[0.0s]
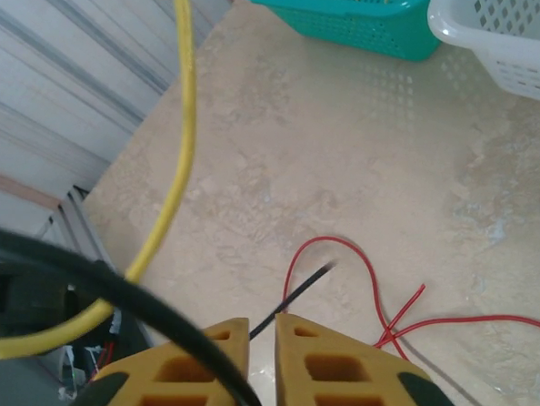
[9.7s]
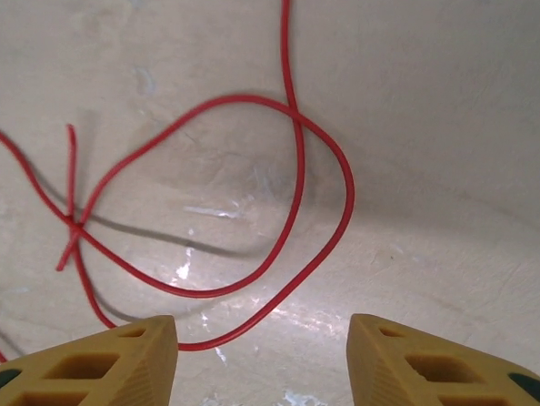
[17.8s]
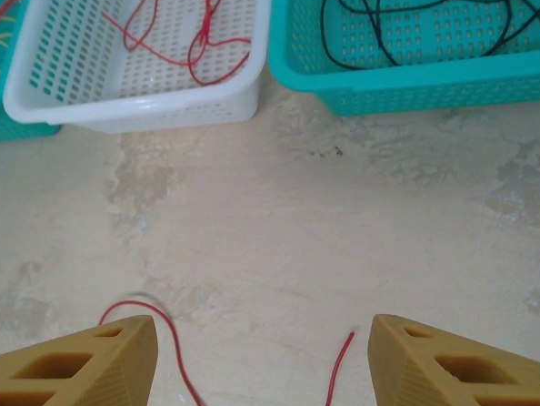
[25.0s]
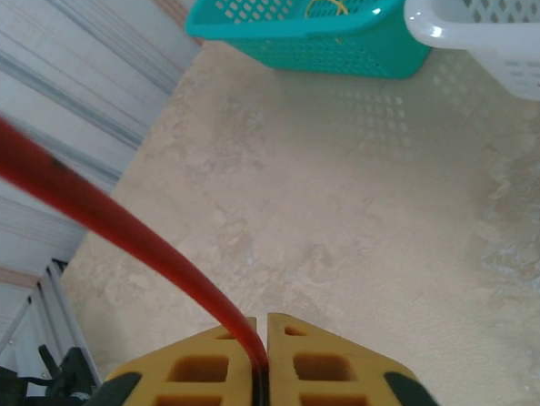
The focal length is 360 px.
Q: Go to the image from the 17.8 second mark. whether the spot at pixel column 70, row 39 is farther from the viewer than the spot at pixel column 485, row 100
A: Yes
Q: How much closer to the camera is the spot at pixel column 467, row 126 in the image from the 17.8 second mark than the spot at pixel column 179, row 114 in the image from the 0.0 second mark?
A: 244 mm
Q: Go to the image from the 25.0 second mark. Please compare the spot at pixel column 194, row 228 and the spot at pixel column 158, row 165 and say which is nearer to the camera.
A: The spot at pixel column 194, row 228
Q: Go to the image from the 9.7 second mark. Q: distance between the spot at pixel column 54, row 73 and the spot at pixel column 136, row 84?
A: Roughly 43 mm
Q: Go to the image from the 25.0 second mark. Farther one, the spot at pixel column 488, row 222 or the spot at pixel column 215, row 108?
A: The spot at pixel column 215, row 108
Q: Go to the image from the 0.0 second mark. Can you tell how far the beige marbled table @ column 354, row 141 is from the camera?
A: Roughly 376 mm
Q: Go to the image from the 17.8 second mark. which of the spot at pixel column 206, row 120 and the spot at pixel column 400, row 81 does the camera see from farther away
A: The spot at pixel column 206, row 120
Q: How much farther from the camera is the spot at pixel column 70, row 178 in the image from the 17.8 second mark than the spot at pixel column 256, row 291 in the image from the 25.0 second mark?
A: 105 mm
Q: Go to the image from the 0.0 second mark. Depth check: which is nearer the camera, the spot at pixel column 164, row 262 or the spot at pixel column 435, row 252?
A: The spot at pixel column 435, row 252
